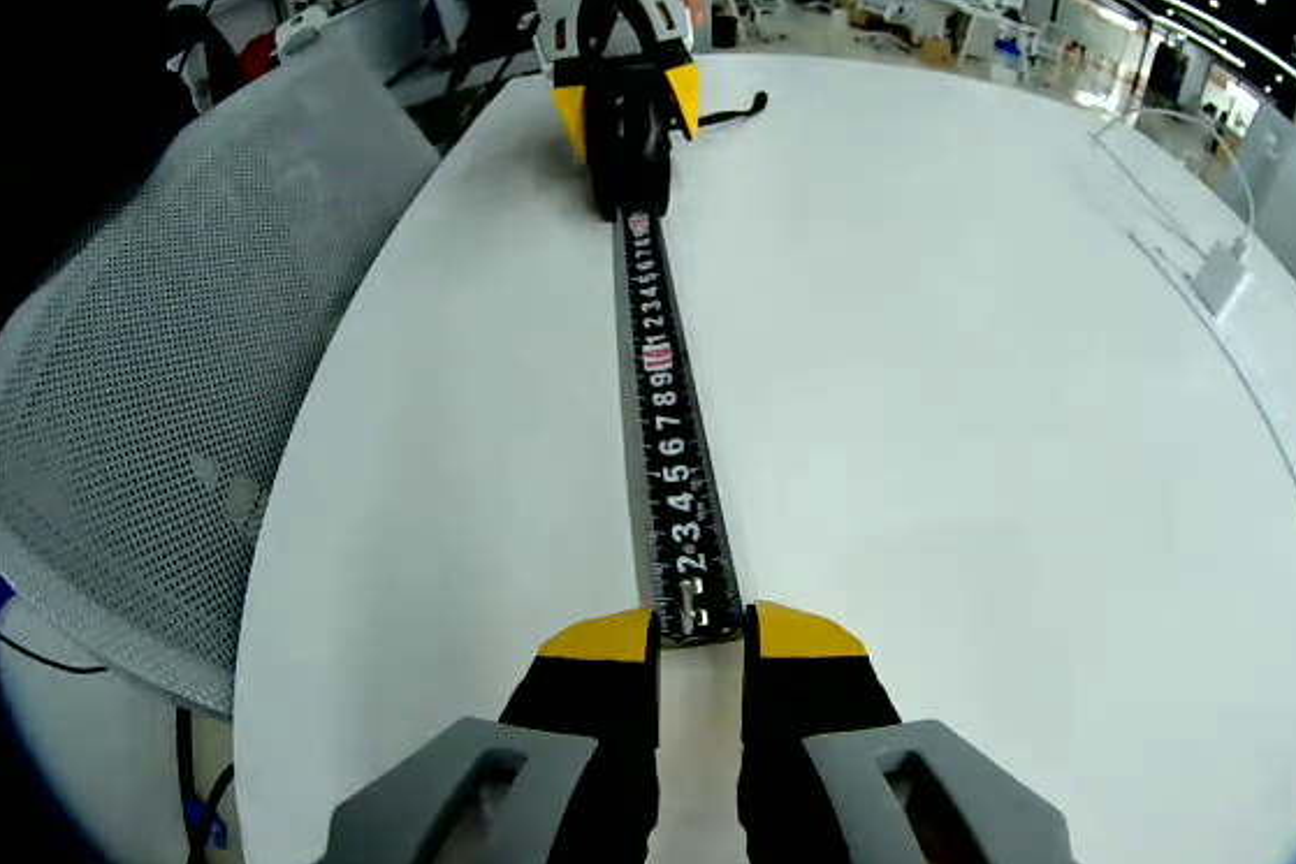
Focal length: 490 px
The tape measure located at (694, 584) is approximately 22 millimetres in width.
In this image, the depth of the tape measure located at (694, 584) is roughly 122 millimetres.
